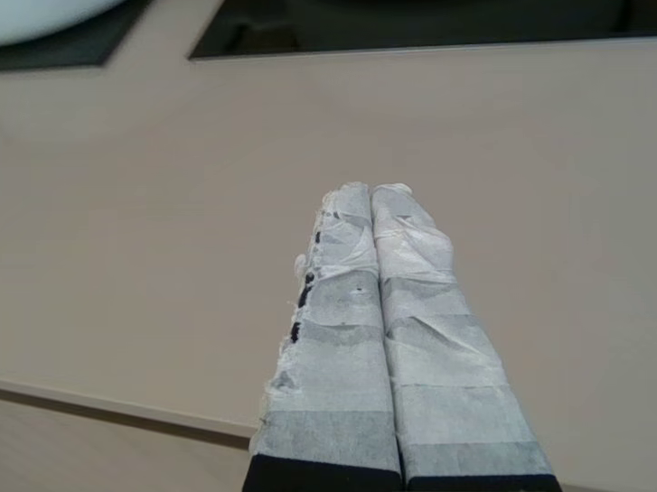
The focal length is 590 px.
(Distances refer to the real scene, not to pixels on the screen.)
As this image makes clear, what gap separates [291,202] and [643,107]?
205mm

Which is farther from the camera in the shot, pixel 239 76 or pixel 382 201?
pixel 239 76

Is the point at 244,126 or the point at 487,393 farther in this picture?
the point at 244,126

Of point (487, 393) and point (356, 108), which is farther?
point (356, 108)

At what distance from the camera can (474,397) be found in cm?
7.9

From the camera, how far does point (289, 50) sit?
1.454 ft

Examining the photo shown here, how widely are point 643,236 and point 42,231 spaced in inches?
13.82

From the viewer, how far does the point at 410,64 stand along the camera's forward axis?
1.311 feet

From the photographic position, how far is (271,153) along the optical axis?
37.5 centimetres

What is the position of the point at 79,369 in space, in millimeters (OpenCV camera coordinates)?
(-130, 65, 304)

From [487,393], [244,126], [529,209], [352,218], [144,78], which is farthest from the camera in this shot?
[144,78]

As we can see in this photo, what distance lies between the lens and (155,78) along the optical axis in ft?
1.53

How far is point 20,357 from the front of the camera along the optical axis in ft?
1.04

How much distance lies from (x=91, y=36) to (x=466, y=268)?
1.406 feet

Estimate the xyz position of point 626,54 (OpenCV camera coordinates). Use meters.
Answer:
(0.182, -0.117, 0.356)

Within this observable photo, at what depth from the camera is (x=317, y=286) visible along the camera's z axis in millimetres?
94

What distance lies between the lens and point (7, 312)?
1.117ft

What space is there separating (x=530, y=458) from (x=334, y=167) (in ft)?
0.95

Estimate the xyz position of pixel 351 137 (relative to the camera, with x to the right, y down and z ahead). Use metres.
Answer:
(0.014, -0.068, 0.366)

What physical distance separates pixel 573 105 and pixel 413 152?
9.6 centimetres

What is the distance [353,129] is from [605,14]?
0.602ft

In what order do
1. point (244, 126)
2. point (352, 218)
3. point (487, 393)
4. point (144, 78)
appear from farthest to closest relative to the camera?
1. point (144, 78)
2. point (244, 126)
3. point (352, 218)
4. point (487, 393)

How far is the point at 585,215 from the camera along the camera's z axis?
29.1 cm
